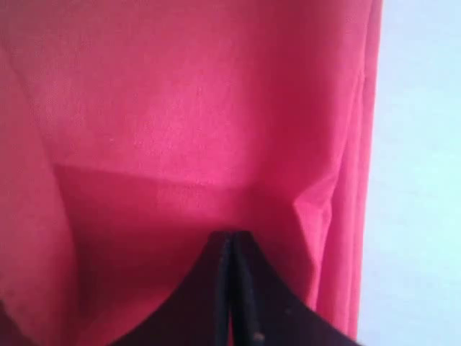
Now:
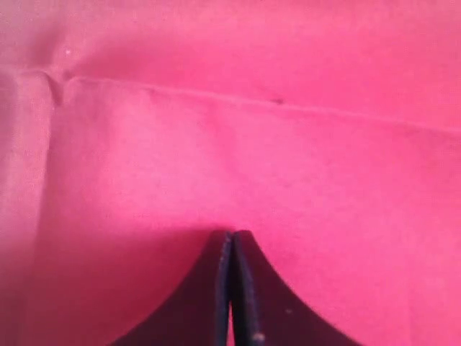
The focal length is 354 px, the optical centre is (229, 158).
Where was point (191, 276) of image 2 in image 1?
on the gripper
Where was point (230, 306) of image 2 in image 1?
on the gripper
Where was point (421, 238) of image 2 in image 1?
out of view
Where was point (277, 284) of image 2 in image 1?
on the gripper
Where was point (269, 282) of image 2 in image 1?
on the gripper
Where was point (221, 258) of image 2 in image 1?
on the gripper
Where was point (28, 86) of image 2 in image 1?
out of view
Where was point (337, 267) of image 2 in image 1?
out of view
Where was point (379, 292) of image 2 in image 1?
out of view
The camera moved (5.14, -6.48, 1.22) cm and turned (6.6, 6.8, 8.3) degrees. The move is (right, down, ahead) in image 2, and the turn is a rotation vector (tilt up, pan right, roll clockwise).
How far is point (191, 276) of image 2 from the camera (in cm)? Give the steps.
Match in image 1: it moves with the camera, so can't triangulate
Depth by eye ≈ 8.7 cm
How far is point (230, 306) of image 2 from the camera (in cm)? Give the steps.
Match in image 1: it moves with the camera, so can't triangulate
Depth by eye ≈ 10.7 cm
